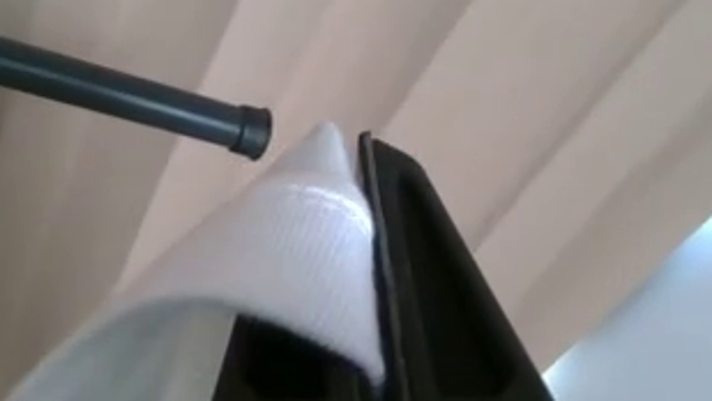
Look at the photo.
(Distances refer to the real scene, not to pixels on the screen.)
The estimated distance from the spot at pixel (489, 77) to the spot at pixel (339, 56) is 13.3 cm.
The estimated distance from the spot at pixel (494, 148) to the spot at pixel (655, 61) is 15.3 cm.
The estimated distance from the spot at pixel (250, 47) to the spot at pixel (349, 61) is 8.2 cm.
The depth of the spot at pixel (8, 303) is 78.1 cm.
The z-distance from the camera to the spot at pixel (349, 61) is 61.8 cm.
